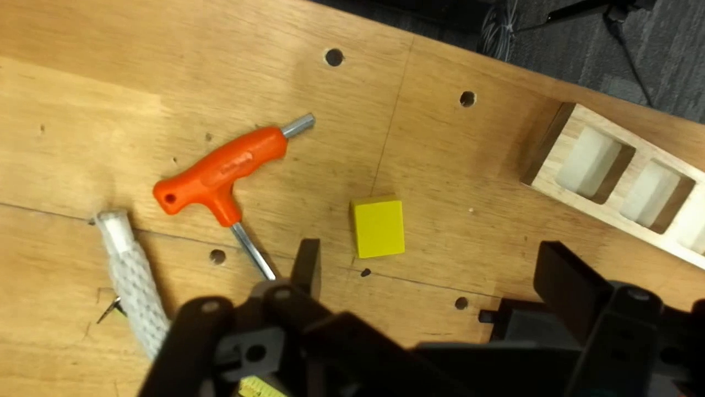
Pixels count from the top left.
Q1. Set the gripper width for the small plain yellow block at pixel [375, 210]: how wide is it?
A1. About 2.7 centimeters.

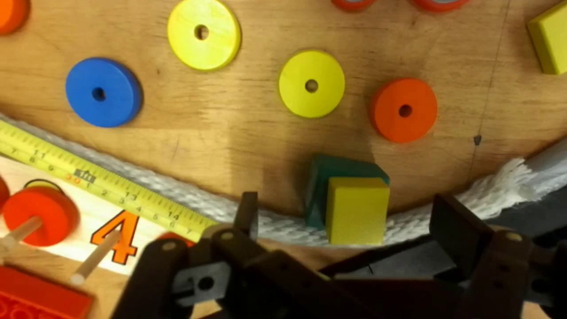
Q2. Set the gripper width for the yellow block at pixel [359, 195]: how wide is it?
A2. About 3.1 centimeters.

